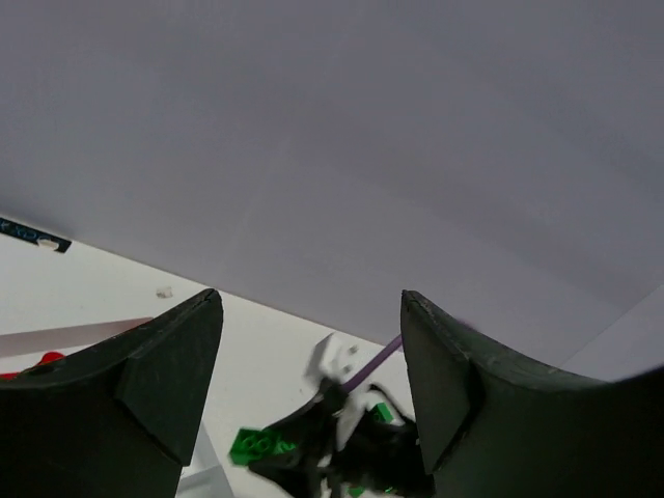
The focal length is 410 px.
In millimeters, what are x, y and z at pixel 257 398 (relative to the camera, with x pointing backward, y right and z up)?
(-582, -95, -209)

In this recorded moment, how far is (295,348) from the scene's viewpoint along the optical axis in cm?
70.4

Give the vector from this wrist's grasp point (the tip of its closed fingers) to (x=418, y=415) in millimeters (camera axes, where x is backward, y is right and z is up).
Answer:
(31, 33, -31)

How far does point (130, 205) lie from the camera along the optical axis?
614 millimetres

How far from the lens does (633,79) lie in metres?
0.589

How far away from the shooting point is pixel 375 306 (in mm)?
791

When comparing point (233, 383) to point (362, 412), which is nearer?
point (362, 412)

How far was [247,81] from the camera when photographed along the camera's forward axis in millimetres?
532

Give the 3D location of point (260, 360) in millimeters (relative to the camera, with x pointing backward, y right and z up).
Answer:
(-642, -100, -170)

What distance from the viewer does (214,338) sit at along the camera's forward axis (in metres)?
0.140

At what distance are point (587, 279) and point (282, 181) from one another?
648 millimetres

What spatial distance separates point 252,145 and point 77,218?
0.964 feet

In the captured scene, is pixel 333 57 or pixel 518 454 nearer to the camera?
pixel 518 454

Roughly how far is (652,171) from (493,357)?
2.661ft

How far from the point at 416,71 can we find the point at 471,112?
107 millimetres

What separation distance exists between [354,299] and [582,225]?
437 millimetres

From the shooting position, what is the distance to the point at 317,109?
0.563 meters

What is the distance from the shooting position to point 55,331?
0.467m

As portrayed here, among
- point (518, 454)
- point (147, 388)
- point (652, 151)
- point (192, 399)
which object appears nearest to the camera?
point (518, 454)

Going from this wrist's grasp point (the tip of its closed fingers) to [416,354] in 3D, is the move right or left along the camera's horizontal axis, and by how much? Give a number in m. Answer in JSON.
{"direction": "right", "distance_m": 0.033}

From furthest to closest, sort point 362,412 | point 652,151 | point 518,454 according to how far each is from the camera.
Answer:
point 652,151, point 362,412, point 518,454

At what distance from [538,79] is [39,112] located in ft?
2.234

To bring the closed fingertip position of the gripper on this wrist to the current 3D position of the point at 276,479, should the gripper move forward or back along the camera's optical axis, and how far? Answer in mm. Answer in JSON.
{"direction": "forward", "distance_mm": 230}

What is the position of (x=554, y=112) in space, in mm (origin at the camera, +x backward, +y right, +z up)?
(-605, 346, 211)

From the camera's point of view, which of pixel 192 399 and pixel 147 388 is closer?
pixel 147 388

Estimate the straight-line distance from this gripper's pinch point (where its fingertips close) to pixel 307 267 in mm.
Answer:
570

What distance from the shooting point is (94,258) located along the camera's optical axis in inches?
24.62
